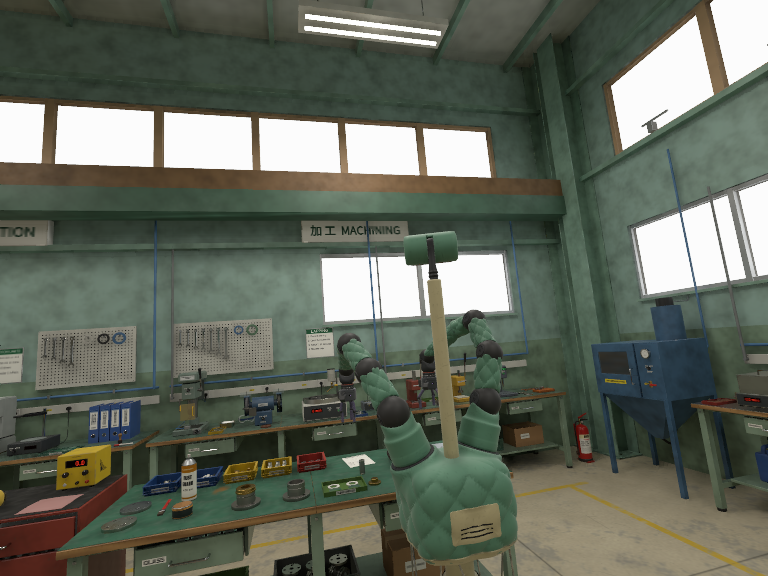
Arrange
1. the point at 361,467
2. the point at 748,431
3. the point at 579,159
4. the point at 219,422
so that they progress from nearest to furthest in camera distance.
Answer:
the point at 361,467, the point at 748,431, the point at 219,422, the point at 579,159

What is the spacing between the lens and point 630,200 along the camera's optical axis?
4394 mm

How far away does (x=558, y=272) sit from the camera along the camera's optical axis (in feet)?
17.373

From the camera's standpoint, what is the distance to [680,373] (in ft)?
11.140

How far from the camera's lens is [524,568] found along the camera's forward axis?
2430 mm

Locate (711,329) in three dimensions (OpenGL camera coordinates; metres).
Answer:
(3.067, -0.389, -3.606)

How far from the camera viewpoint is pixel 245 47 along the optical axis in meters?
4.791

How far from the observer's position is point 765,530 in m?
2.643

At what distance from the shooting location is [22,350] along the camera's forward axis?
373.4 centimetres

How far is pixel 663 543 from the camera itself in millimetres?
2584

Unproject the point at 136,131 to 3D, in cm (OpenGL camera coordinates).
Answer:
(-284.2, 179.7, -442.1)

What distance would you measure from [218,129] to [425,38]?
264.8cm

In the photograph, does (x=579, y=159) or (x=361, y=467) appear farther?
(x=579, y=159)

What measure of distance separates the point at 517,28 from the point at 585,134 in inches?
64.73

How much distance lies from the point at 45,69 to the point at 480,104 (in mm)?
5233

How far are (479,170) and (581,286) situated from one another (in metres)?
2.071

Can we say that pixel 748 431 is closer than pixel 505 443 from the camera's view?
Yes

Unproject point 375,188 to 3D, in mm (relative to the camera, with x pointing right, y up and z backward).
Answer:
(-98, 1145, -4430)

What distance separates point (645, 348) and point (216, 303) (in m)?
4.294

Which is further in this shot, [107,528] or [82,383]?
[82,383]

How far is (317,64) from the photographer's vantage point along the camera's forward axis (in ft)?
16.347

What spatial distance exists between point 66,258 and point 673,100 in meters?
6.457

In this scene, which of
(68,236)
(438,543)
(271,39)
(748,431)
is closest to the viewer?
(438,543)
